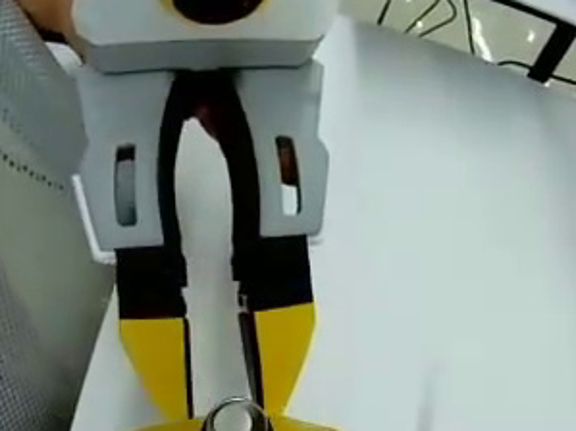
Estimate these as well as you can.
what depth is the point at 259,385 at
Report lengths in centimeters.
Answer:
About 12.6 cm
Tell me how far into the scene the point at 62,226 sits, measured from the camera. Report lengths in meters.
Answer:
About 0.243 m
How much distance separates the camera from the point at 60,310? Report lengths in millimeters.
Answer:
About 235 mm
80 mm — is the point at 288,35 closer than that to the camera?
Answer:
No
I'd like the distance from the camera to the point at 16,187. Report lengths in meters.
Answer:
About 0.197 m
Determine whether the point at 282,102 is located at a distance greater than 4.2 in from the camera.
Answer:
Yes
